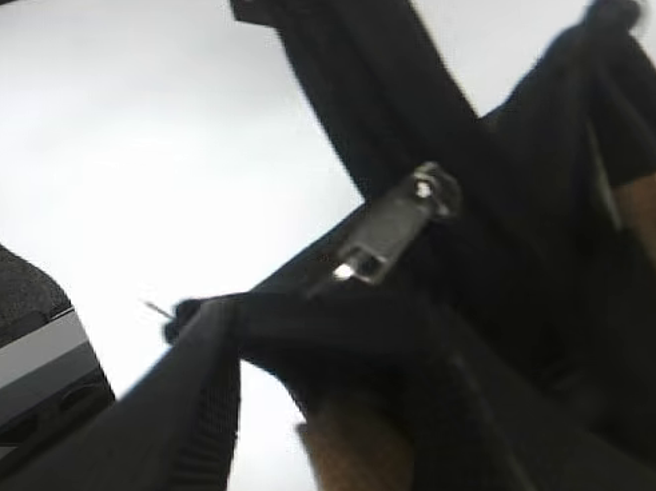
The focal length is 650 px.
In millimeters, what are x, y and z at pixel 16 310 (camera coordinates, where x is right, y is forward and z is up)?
(-513, 1098, -106)

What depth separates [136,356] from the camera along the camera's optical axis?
34.1 centimetres

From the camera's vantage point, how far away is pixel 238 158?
332 millimetres

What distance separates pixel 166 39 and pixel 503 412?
30.5 cm

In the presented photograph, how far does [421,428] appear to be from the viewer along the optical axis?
112 millimetres

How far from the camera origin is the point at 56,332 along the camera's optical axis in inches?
31.78

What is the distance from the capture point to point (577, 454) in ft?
0.241

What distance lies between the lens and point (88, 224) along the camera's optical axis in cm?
34.5

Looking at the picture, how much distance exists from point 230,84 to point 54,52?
9.9 cm

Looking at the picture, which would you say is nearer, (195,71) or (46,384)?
(195,71)

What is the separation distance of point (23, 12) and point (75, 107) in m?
0.060

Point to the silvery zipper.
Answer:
(385, 239)

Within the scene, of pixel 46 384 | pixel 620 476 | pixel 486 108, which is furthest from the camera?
pixel 46 384

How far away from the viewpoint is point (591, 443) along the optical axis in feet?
0.249

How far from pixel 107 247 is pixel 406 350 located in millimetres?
262

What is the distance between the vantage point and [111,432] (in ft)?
0.255

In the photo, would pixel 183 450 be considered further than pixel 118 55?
No

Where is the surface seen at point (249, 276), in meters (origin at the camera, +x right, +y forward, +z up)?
(-0.040, 0.331, -0.016)
